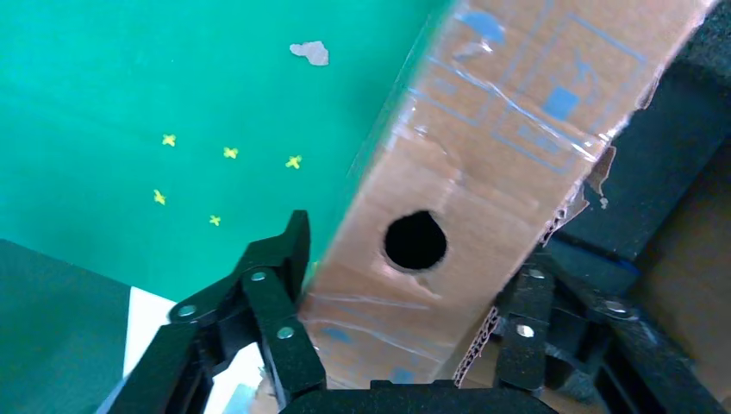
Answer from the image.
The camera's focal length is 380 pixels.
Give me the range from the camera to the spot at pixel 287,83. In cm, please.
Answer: 34 cm.
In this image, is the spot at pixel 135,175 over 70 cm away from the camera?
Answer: No.
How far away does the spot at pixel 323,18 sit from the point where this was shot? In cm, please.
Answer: 31 cm.
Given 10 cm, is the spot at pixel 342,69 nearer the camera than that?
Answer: No.
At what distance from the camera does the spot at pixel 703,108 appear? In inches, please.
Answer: 13 in.
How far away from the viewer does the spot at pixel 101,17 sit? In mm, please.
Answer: 334 mm.
